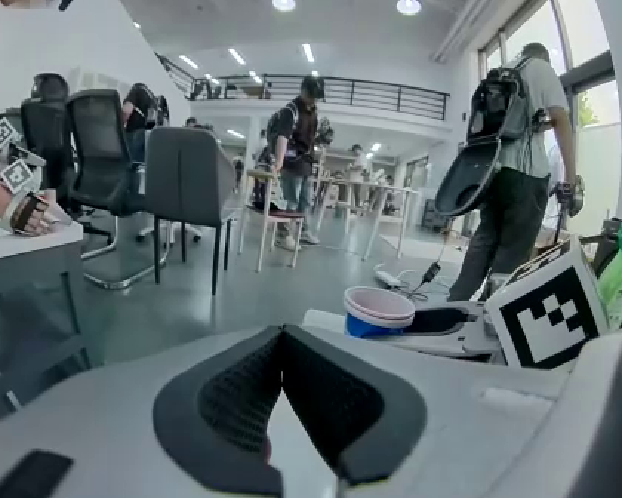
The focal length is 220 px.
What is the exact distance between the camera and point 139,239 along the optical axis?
1.572m

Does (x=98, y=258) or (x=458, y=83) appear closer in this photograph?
(x=98, y=258)

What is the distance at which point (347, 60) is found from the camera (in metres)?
4.721

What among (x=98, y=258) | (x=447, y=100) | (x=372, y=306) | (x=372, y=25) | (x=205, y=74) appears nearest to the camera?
(x=372, y=306)

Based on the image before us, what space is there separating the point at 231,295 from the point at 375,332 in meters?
1.102

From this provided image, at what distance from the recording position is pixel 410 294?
1618 millimetres

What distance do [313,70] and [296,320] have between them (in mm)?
6608

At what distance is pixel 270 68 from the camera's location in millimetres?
5142

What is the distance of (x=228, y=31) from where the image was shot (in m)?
4.307

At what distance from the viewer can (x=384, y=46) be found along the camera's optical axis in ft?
14.111

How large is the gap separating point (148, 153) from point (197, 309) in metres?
0.758

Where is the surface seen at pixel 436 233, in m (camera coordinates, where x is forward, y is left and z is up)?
(4.595, -2.695, 0.272)

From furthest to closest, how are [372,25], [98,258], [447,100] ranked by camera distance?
[447,100], [372,25], [98,258]

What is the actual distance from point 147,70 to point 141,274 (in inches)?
154.33

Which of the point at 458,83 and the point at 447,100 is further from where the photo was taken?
the point at 447,100

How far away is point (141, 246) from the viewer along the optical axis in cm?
145.2

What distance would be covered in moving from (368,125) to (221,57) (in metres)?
4.900

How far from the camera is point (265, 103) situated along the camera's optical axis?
5.008 metres

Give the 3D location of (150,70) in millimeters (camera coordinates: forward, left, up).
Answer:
(2541, 2775, 3066)

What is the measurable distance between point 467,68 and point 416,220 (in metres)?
3.849

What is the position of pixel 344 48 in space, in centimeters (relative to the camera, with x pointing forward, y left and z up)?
(450.2, -104.6, 519.7)

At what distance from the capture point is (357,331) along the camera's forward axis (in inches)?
8.67

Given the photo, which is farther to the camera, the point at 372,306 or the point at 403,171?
the point at 403,171
